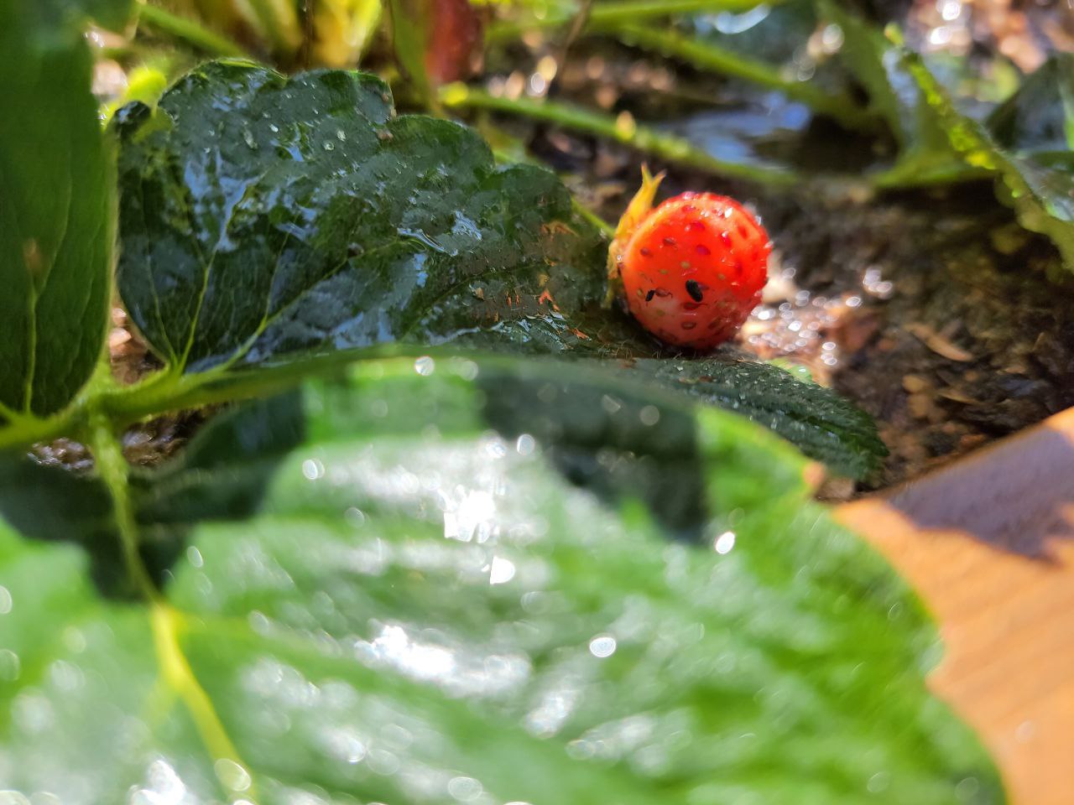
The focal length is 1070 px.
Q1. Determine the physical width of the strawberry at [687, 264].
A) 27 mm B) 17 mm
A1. B

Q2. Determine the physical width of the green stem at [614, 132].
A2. 3 mm

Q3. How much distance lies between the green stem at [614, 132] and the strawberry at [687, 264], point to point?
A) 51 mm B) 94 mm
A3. A

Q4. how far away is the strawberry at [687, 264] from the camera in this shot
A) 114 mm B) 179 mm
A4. A

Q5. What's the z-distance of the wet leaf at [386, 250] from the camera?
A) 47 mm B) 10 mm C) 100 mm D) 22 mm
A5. C

